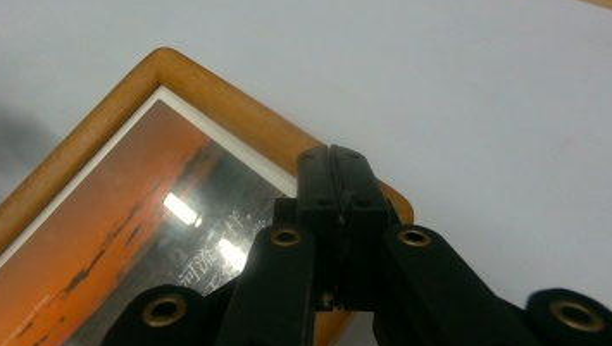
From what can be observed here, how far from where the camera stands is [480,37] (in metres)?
0.238

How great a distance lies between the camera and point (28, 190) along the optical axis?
5.16 inches

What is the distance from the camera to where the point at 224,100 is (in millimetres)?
123

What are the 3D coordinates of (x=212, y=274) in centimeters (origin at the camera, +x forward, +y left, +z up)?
(9.1, 2.3, -2.5)

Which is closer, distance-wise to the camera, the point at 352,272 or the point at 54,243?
the point at 352,272

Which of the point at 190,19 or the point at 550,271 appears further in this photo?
the point at 190,19

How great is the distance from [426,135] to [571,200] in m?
0.070

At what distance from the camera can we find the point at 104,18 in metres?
0.261

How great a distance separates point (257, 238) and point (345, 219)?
18mm

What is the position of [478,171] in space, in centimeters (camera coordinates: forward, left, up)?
(18.3, -8.3, 0.1)

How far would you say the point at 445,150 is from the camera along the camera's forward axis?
0.625 feet

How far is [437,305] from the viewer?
0.186 ft

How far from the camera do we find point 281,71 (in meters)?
0.225

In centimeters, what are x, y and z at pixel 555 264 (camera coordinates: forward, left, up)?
(15.8, -10.2, -3.7)

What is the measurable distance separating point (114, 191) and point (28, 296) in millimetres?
43

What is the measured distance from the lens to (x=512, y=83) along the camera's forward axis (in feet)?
0.704

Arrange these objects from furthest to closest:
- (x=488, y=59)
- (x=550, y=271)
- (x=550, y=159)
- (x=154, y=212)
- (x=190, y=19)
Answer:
(x=190, y=19) > (x=488, y=59) > (x=550, y=159) > (x=550, y=271) > (x=154, y=212)

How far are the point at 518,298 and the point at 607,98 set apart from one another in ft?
0.433

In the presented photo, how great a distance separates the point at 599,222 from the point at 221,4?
25.7 cm

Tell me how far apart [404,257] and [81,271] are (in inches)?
4.16

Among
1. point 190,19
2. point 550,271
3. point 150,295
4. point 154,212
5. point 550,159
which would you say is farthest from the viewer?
point 190,19

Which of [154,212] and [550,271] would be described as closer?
[154,212]

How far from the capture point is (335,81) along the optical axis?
0.219m
